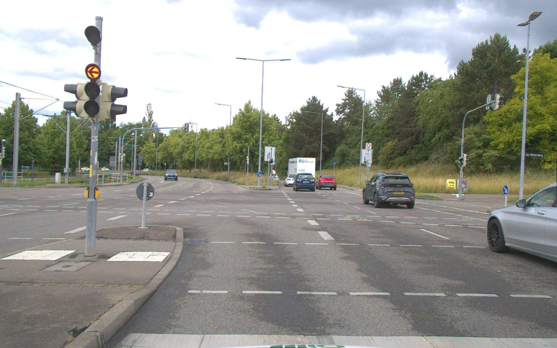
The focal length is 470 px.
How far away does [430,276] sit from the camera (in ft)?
23.3

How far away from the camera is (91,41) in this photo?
7.60 metres

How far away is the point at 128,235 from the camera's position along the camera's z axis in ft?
33.7

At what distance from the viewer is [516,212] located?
893cm

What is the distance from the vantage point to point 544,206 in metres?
8.19

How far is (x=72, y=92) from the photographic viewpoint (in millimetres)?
7889

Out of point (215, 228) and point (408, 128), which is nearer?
point (215, 228)

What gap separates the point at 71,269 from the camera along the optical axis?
7.00m

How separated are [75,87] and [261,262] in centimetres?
415

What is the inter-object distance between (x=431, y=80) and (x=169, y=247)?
218ft

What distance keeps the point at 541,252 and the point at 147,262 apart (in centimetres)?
663

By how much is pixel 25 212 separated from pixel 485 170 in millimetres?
46172

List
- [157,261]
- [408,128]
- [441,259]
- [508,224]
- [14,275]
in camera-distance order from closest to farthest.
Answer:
[14,275]
[157,261]
[441,259]
[508,224]
[408,128]

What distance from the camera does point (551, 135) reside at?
4825cm

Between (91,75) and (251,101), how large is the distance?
56536 millimetres

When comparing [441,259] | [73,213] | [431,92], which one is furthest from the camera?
[431,92]

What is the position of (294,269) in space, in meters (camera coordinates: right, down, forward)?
(0.17, 1.48, 7.41)

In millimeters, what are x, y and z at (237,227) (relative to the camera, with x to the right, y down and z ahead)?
(-1233, 1449, 12740)

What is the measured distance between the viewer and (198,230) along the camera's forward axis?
38.8ft

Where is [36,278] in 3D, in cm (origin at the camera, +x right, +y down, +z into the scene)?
(-334, 139, 635)

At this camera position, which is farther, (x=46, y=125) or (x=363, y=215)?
(x=46, y=125)

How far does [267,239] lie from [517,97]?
4604 cm
